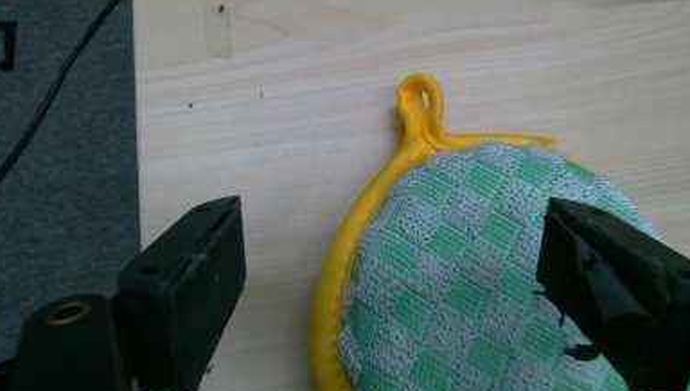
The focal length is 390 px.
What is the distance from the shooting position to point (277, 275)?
0.134 metres

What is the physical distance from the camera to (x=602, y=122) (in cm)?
15.7

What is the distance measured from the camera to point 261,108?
0.494 ft

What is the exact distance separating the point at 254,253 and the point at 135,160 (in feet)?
2.602

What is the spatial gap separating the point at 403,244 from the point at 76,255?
0.844 meters

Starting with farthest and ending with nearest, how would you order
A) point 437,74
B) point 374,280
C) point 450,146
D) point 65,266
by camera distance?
point 65,266
point 437,74
point 450,146
point 374,280

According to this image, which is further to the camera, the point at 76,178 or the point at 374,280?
the point at 76,178

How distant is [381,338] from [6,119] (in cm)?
103.7

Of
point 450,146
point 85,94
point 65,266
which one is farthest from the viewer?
point 85,94

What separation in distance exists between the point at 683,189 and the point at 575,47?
73 millimetres

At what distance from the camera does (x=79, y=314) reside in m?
0.062

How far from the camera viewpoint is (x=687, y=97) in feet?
0.535

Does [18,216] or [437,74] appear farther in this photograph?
[18,216]

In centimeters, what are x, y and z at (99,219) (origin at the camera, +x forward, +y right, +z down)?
(77.9, -48.3, 4.8)

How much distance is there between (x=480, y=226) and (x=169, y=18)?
0.144 metres

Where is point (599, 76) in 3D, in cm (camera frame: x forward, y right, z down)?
(16.3, 10.9, -5.1)

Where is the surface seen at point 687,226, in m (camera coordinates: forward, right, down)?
(0.147, 0.134, 0.012)

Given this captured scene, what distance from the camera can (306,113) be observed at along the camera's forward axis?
0.495 ft

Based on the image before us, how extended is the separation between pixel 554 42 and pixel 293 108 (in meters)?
0.117

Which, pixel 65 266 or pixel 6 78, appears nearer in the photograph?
pixel 65 266

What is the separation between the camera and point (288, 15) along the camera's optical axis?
163mm

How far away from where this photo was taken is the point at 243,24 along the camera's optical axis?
16.0 cm

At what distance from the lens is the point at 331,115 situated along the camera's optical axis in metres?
0.151
